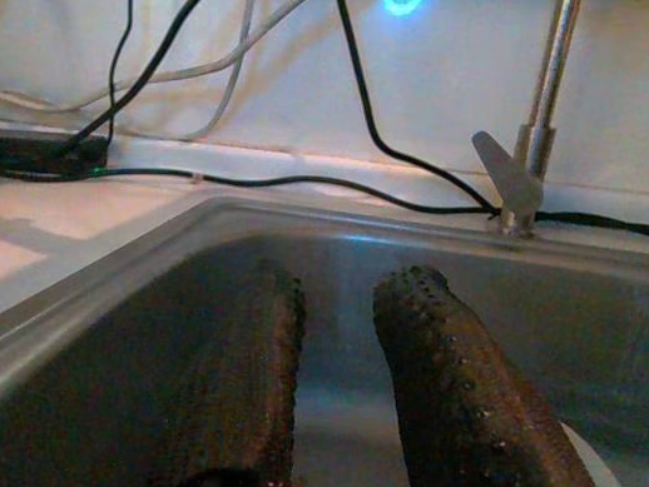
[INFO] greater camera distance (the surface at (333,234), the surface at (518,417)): The surface at (333,234)
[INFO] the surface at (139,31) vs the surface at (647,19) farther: The surface at (139,31)
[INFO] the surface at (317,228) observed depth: 42.5 cm
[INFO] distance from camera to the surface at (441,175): 45.6 cm
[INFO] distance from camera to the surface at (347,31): 38.9 cm
